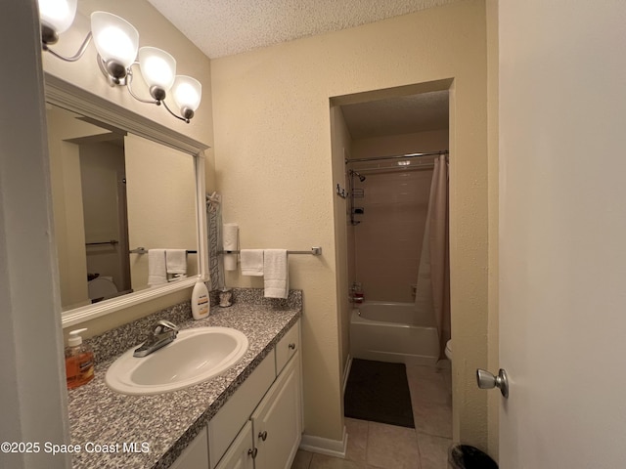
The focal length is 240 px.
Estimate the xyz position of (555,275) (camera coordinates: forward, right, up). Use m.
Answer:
(0.38, 0.39, -0.06)

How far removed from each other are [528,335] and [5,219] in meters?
0.79

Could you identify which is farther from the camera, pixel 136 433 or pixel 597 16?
pixel 136 433

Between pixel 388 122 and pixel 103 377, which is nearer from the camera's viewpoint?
pixel 103 377

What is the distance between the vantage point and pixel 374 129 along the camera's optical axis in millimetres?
2537

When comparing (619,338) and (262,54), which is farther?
(262,54)

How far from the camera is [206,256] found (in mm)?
1385

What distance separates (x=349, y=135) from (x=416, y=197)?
1038 millimetres

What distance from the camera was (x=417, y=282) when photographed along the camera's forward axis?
2521 mm

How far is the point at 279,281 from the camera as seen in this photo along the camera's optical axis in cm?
134

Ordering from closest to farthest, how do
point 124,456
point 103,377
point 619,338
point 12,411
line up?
point 12,411
point 619,338
point 124,456
point 103,377

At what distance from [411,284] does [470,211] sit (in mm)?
1762

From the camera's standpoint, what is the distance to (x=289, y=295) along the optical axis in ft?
4.64

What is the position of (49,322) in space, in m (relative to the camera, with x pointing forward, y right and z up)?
(0.25, -0.28, -0.09)

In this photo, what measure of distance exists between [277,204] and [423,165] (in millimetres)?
1944

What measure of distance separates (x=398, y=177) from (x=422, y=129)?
54 centimetres

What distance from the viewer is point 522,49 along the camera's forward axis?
0.47 m

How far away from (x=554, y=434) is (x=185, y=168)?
158 cm

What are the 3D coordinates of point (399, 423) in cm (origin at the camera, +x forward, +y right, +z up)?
(160, 59, -129)

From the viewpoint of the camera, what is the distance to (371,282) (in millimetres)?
2895

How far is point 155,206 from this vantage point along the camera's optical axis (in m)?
1.14

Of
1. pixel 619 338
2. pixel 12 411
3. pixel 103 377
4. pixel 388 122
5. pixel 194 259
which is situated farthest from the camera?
pixel 388 122

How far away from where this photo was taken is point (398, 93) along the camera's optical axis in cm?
128
